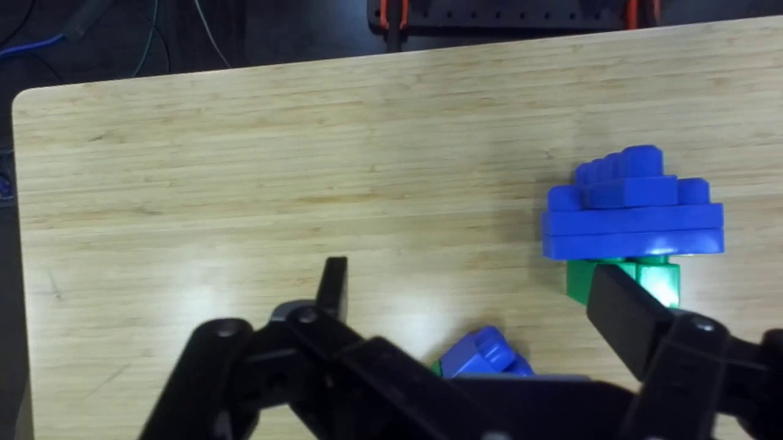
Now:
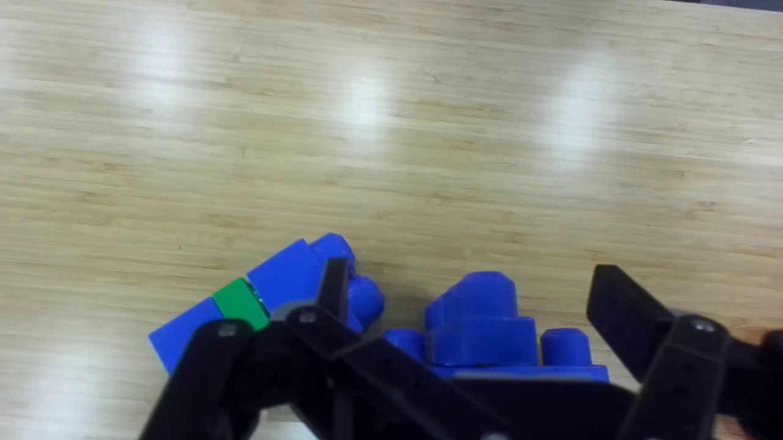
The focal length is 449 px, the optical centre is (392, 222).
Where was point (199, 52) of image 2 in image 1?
[346, 167]
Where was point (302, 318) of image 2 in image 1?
on the gripper
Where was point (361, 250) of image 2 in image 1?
[509, 317]
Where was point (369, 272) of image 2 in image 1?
[518, 333]
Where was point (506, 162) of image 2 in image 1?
hidden
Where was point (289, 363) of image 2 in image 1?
on the gripper
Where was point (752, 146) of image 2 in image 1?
out of view
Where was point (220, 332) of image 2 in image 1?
on the gripper
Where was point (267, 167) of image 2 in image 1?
[424, 261]
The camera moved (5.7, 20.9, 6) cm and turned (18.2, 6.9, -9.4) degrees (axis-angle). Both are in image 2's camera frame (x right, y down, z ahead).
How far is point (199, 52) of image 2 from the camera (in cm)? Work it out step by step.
In image 1: (346, 167)
Lens distortion: small
With the camera's turn undone = (346, 167) rotated by (-18.2, -6.9, 9.4) degrees = (288, 299)
Shift in y = 299 − 52 = 247 px
Pixels from centre = 299 − 222 = 77 px
Depth = (focal length × move down − pixels from centre × move ahead) ÷ shift = (449 × 20.9 − 77 × 6) ÷ 247 = (9384.1 − 462) ÷ 247 = 8922.1 ÷ 247 = 36.1 cm
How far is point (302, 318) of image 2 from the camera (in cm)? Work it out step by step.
In image 1: it moves with the camera, so can't triangulate
Estimated depth ≈ 11.3 cm
